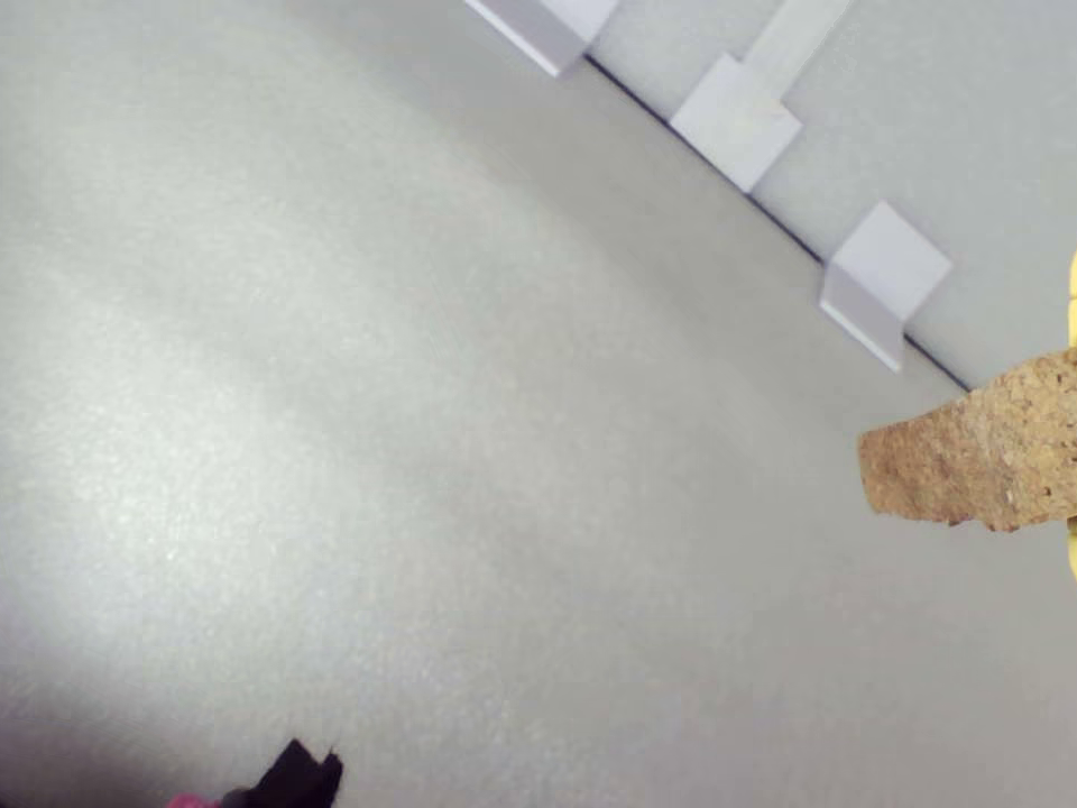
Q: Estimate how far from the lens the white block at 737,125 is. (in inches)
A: 23.1in
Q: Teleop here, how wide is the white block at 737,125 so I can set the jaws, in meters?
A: 0.074m
